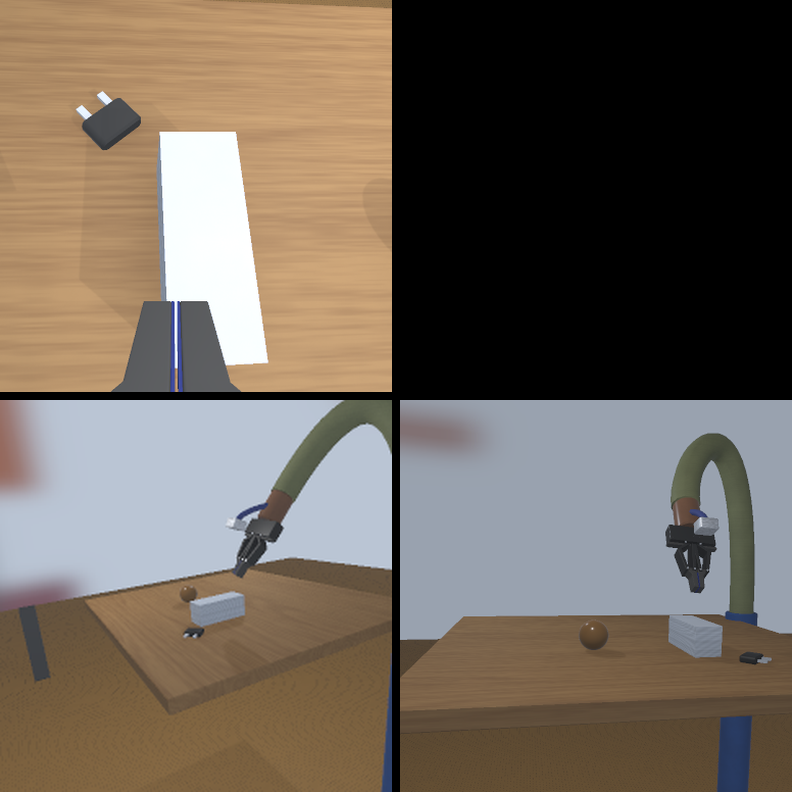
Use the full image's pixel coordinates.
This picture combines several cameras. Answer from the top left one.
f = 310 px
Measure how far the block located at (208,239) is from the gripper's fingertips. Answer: 0.075 m.
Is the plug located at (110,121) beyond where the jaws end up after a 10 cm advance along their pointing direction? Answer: Yep.
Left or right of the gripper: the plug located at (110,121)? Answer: Left.
